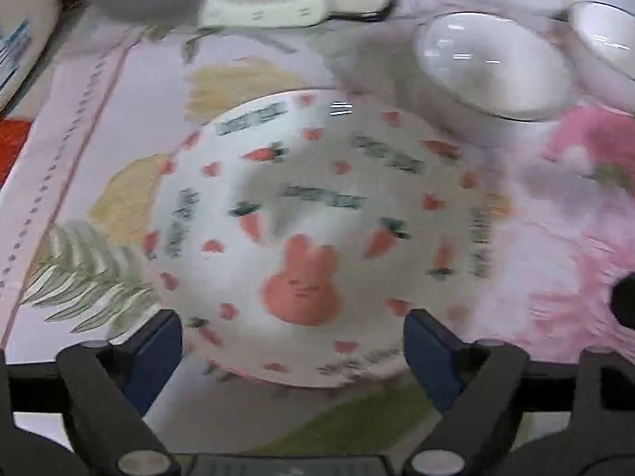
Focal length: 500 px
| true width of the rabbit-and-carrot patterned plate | 19.7 centimeters |
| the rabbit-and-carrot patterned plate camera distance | 31.2 centimeters |
